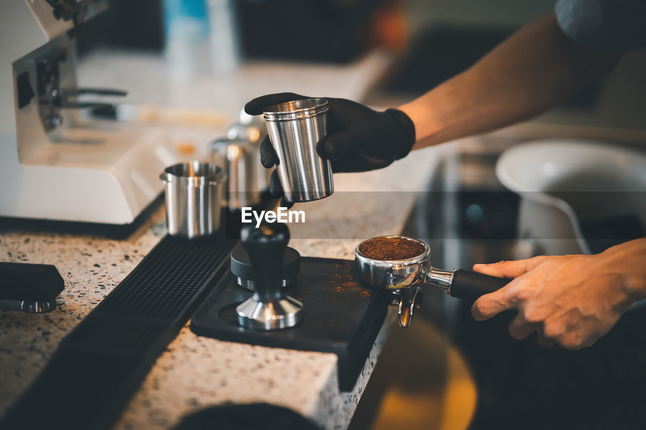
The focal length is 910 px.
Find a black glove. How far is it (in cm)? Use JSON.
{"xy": [346, 136], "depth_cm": 86.1}
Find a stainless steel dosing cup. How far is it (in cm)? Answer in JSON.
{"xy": [300, 147], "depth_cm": 81.9}
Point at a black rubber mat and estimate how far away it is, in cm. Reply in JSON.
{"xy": [322, 315], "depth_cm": 80.0}
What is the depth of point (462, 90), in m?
1.05
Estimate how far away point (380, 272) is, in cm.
82.3
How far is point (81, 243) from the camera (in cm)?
97.0
